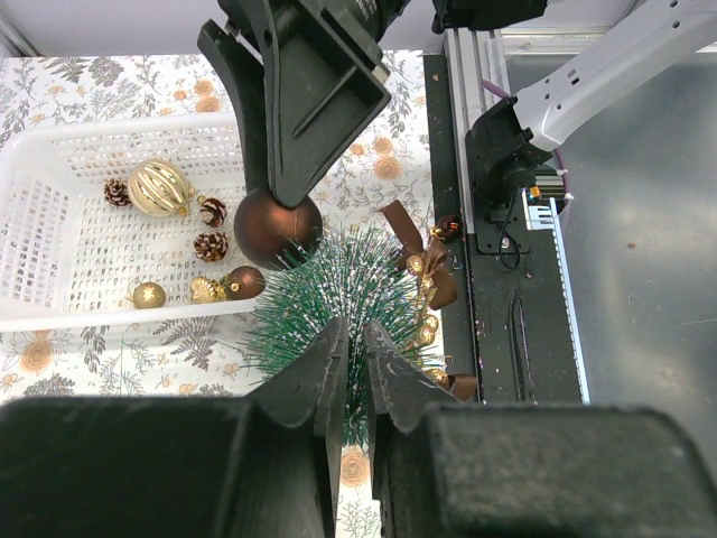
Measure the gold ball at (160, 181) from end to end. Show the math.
Real size: about 7.6 cm
Opposite edges: (160, 158), (160, 216)
Size in pixels = 216 - 158 = 58 px
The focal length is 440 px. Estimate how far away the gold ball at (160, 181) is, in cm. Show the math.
Depth = focal length * real size / size in pixels = 440 * 7.6 / 58 = 57.7 cm
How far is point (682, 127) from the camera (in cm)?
65.9
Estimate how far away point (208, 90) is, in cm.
69.9
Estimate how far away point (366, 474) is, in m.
0.500
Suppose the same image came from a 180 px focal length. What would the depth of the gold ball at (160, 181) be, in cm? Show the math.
Depth = focal length * real size / size in pixels = 180 * 7.6 / 58 = 23.6 cm
